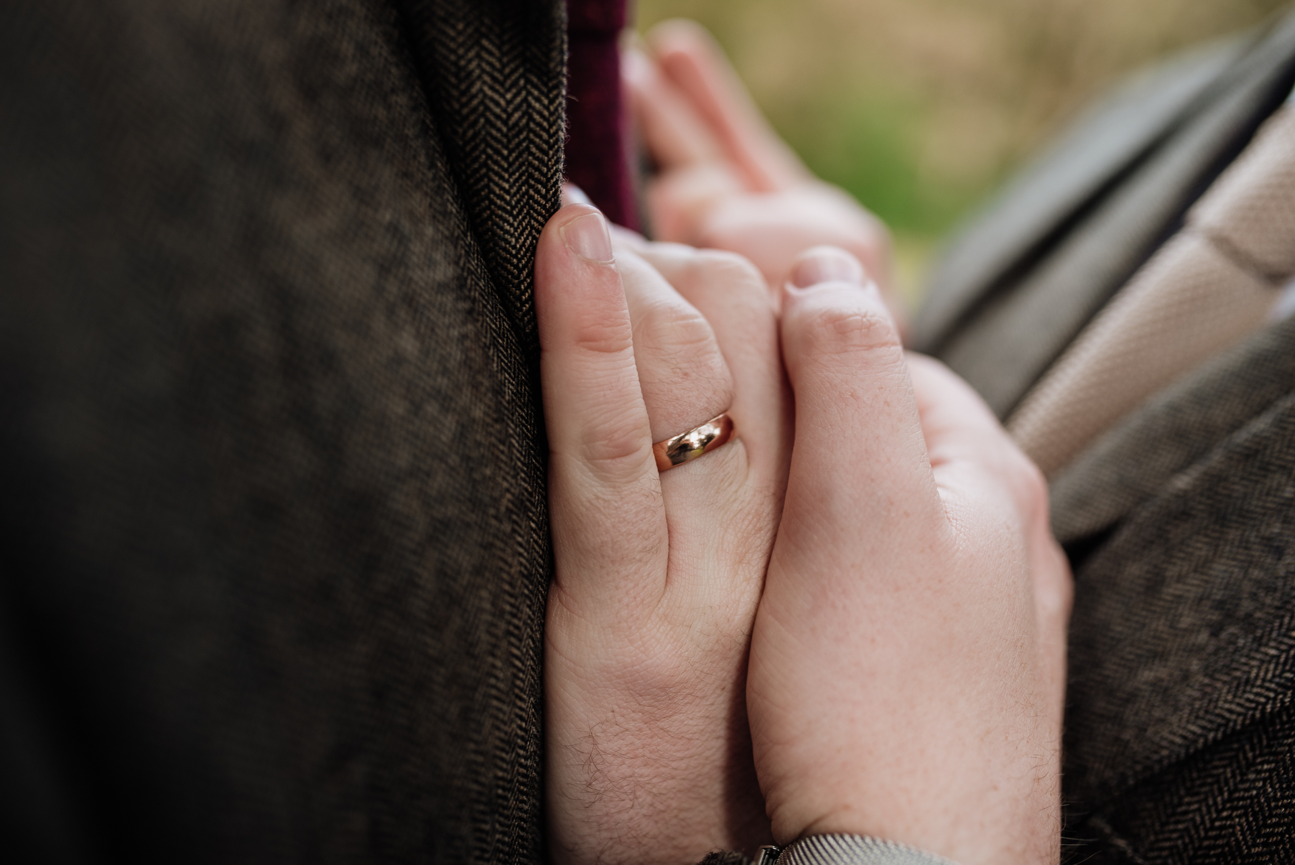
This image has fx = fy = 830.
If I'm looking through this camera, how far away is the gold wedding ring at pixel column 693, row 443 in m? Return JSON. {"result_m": 0.190}
